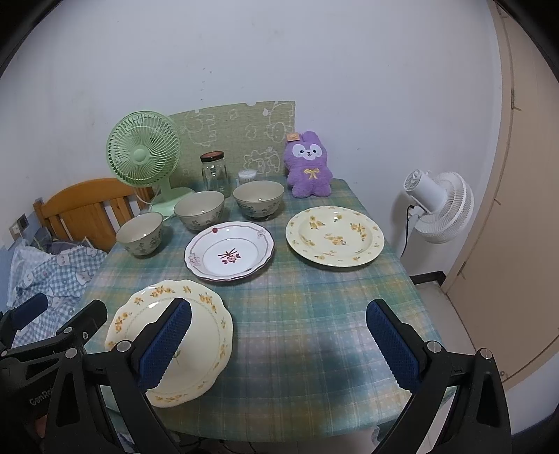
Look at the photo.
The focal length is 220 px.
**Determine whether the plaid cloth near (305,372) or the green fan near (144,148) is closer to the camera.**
the plaid cloth

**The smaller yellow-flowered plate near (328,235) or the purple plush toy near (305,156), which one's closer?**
the smaller yellow-flowered plate

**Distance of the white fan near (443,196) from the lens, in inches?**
23.0 inches

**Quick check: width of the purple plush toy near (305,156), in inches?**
4.7 inches

